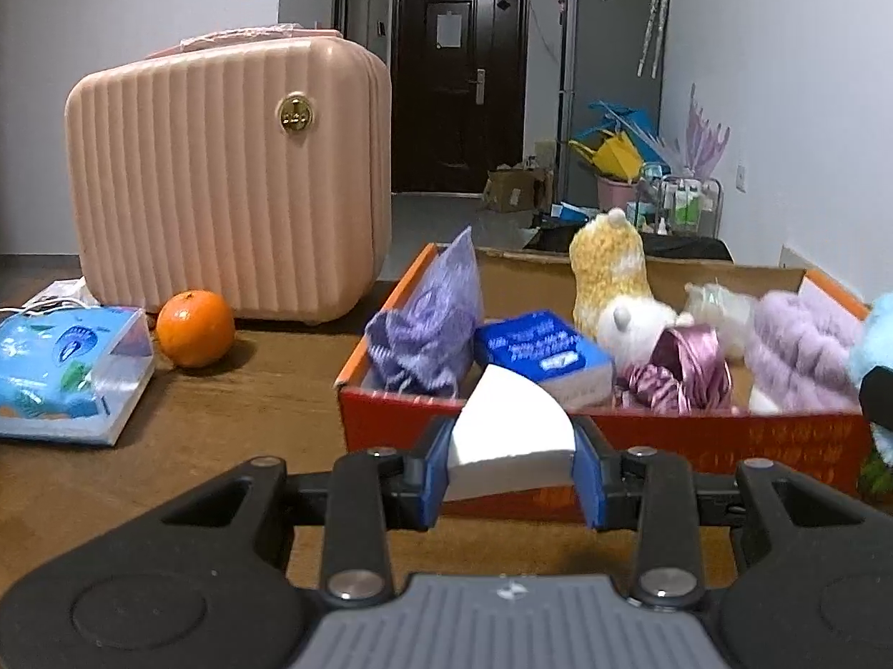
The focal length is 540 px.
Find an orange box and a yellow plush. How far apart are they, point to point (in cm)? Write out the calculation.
Orange box: pixel (829, 446), depth ≈ 22.2 cm
Yellow plush: pixel (606, 253), depth ≈ 37.8 cm
Difference across the image ≈ 13.6 cm
Depth difference = 37.8 − 22.2 = 15.6 cm
Straight-line distance = √(difference across the image² + depth difference²) = √(13.6² + 15.6²) = 20.7 cm
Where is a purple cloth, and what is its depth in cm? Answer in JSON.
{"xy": [419, 347], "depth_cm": 25.2}
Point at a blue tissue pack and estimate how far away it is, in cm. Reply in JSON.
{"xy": [538, 347], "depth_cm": 29.3}
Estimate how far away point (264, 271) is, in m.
0.40
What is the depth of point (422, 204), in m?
4.39
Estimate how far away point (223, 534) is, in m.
0.07
